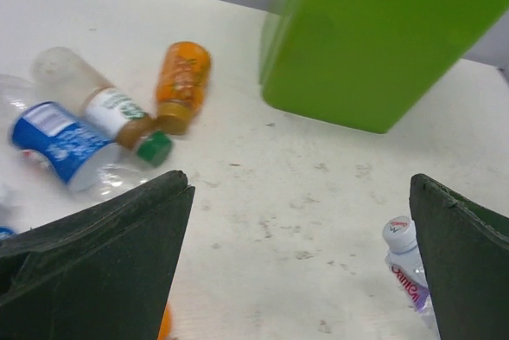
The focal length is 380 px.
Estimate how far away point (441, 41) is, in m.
0.47
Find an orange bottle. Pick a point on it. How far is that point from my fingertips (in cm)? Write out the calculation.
Where the fingertips would meet: at (297, 179), depth: about 14.9 cm
Orange bottle: at (187, 65), depth: about 46.0 cm
Forward = object depth - fingertip depth = 46.0 - 14.9 = 31.1 cm
Right of the fingertips: about -14.7 cm
Down from the fingertips: about -10.5 cm
Distance = sqrt(forward^2 + right^2 + down^2) = sqrt(31.1^2 + (-14.7)^2 + (-10.5)^2) = 36.0 cm
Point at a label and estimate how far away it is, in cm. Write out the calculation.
Position in the image: (110, 111)
Edges: (99, 128), (128, 97)
Apparent span = sqrt((128 - 99)^2 + (128 - 97)^2) = 42 px
Actual span: about 4.4 cm
Depth = focal length * actual span / apparent span = 380 * 4.4 / 42 = 39.8 cm
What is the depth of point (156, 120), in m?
0.44
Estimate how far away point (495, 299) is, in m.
0.08
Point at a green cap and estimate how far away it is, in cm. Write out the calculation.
Position in the image: (153, 150)
Edges: (144, 160), (167, 137)
Apparent span = sqrt((167 - 144)^2 + (160 - 137)^2) = 33 px
Actual span: about 3.4 cm
Depth = focal length * actual span / apparent span = 380 * 3.4 / 33 = 39.2 cm
